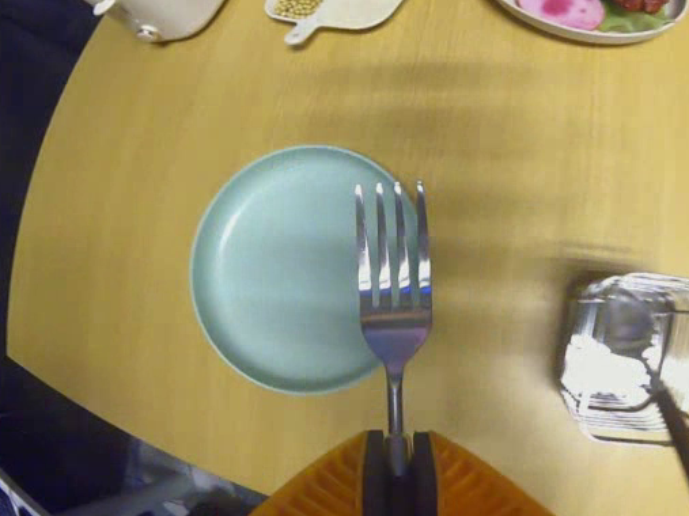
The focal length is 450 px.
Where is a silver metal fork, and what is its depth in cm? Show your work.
Location: (396, 296)
Opposite edges: (361, 329), (430, 326)
Size in the image = sqrt((430 - 361)^2 + (329 - 326)^2) = 69 px
Real size: about 2.4 cm
Depth = focal length * real size / size in the image = 450 * 2.4 / 69 = 15.7 cm
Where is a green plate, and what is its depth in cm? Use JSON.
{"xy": [275, 242], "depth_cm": 35.6}
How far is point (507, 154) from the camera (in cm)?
32.9
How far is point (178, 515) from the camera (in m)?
1.14
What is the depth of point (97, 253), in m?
0.41
